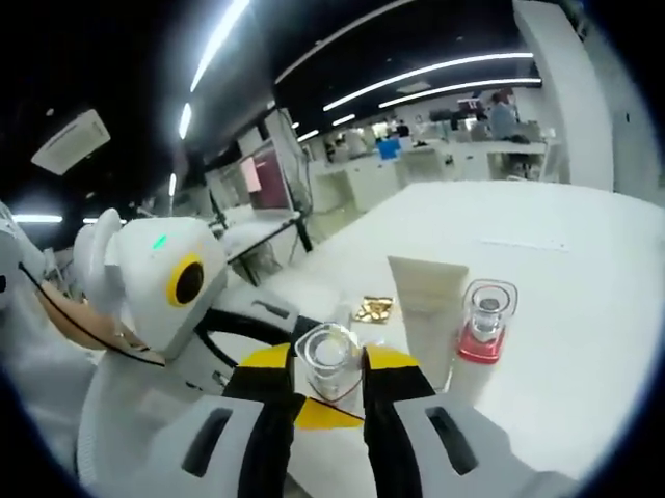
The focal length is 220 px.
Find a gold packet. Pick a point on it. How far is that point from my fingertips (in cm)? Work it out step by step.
Where the fingertips would meet: pixel (347, 339), depth ≈ 12.8 cm
Gold packet: pixel (375, 310), depth ≈ 37.5 cm
Ahead = object depth − fingertip depth = 37.5 − 12.8 = 24.7 cm
Right of the fingertips ≈ 7.2 cm
Down from the fingertips ≈ 5.2 cm
Straight-line distance = √(ahead² + right² + down²) = √(24.7² + 7.2² + 5.2²) = 26.2 cm
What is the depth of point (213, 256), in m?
0.112
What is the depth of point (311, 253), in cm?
70.4
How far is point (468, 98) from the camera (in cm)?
311.9
